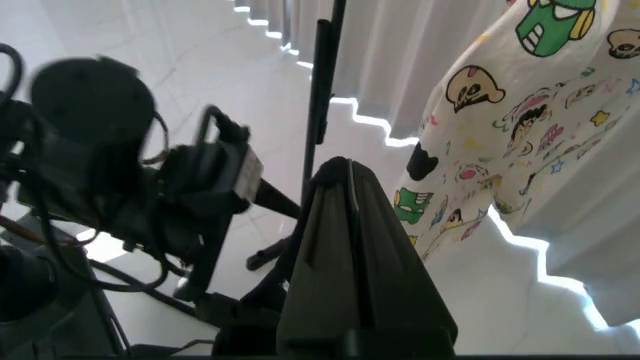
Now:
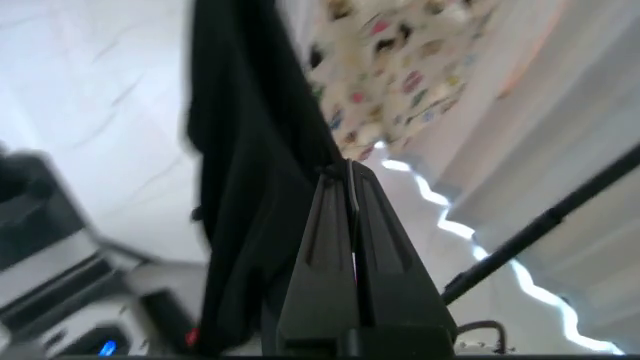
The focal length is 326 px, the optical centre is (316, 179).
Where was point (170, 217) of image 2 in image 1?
[228, 265]
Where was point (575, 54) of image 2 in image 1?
out of view
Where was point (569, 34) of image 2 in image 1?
out of view
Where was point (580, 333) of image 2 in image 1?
out of view
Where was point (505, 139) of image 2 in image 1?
out of view
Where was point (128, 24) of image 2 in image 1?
[190, 49]
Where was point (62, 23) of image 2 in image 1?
[131, 55]
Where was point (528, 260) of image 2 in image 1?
out of view
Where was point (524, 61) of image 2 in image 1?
out of view
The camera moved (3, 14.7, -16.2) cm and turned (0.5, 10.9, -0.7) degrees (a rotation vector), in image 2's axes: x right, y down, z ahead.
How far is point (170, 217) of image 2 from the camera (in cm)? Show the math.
Match in image 1: (228, 265)
Lens distortion: small
Without the rotation = (228, 265) rotated by (-0.5, -10.9, 0.7) degrees = (155, 273)
Shift in y = 273 − 217 = 56 px
Pixels from centre = 273 − 179 = 94 px
Depth = (focal length × move down − pixels from centre × move ahead) ÷ shift = (326 × 14.7 − 94 × (-16.2)) ÷ 56 = (4792.2 − (-1522.8)) ÷ 56 = 6315 ÷ 56 = 112.8 cm
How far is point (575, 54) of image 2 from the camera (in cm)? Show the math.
Match in image 1: out of view, so can't triangulate
Depth by eye ≈ 88.5 cm
